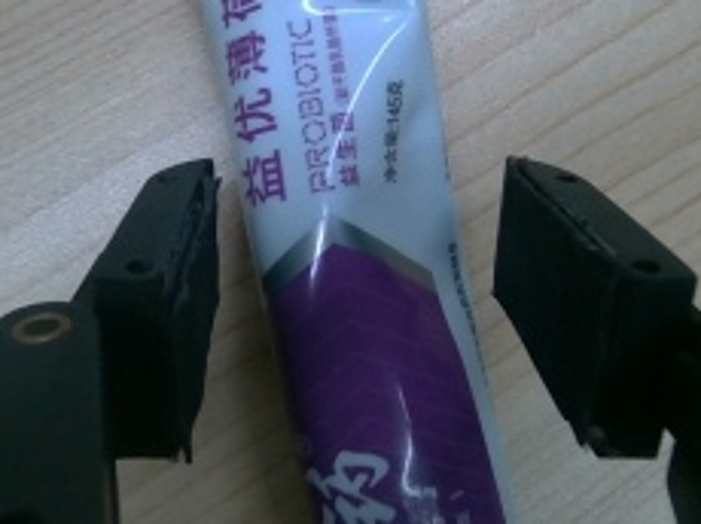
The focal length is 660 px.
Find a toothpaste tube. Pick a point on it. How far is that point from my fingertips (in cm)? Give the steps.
Where the fingertips would meet: at (346, 217), depth: about 11.4 cm
Toothpaste tube: at (336, 190), depth: about 10.1 cm
Ahead = object depth - fingertip depth = 10.1 - 11.4 = -1.3 cm
Right of the fingertips: about -0.2 cm
Down from the fingertips: about -0.5 cm
Straight-line distance = sqrt(ahead^2 + right^2 + down^2) = sqrt((-1.3)^2 + (-0.2)^2 + (-0.5)^2) = 1.4 cm
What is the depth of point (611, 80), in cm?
13.0
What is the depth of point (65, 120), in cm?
12.4
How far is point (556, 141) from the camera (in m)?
0.128
